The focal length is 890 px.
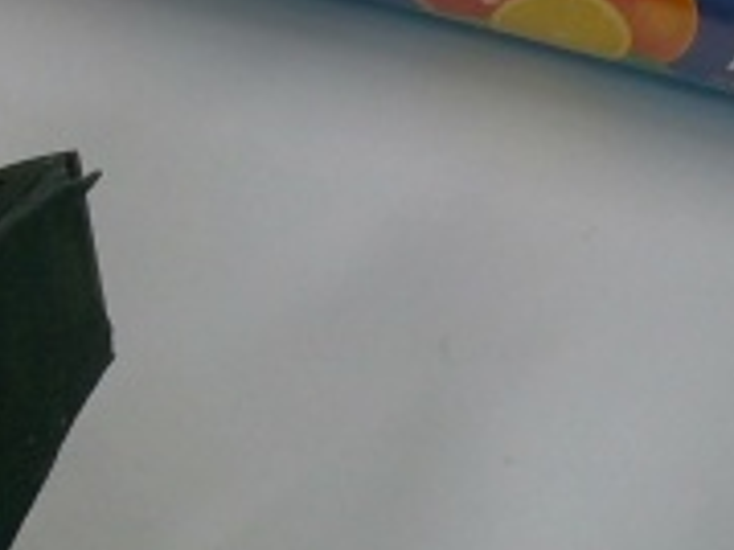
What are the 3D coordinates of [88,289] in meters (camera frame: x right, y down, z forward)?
(-0.032, 0.002, 0.104)

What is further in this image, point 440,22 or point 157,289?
point 440,22

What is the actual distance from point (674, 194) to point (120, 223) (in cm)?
13.1

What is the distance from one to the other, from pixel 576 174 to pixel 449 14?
0.050 m

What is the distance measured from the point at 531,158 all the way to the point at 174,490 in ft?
0.374

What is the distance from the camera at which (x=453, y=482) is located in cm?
17.7

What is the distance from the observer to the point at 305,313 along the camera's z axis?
7.46 inches

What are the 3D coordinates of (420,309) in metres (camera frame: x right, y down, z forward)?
(0.012, 0.008, 0.194)

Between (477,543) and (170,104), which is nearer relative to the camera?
(477,543)

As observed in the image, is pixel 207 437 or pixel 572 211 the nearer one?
pixel 207 437

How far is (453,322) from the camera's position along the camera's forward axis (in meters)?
0.193

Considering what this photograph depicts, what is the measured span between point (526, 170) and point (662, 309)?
0.151 feet

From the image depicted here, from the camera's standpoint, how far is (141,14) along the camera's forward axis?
0.221m

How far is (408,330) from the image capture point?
191 millimetres

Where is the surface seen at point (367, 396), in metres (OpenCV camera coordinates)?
(0.000, 0.025, 0.183)

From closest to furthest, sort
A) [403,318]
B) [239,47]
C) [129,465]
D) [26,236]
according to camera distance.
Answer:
1. [26,236]
2. [129,465]
3. [403,318]
4. [239,47]

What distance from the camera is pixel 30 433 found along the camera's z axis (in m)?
0.090

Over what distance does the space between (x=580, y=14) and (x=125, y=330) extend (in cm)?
12.5

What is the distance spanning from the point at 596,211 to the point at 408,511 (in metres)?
0.087

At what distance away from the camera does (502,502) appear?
0.176 meters

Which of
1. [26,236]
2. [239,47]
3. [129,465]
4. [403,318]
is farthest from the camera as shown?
[239,47]

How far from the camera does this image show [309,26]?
0.745 feet

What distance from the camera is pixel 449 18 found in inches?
8.74
